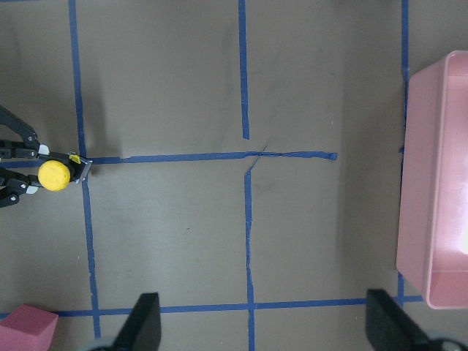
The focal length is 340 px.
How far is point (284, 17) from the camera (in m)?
0.485
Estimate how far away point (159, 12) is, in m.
0.482
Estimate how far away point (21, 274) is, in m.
0.522
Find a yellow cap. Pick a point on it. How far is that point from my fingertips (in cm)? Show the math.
Where the fingertips would meet: pixel (260, 298), depth ≈ 16.0 cm
Yellow cap: pixel (54, 173), depth ≈ 41.6 cm
Ahead = object depth − fingertip depth = 41.6 − 16.0 = 25.6 cm
Right of the fingertips ≈ -23.3 cm
Down from the fingertips ≈ -6.1 cm
Distance = √(ahead² + right² + down²) = √(25.6² + (-23.3)² + (-6.1)²) = 35.1 cm
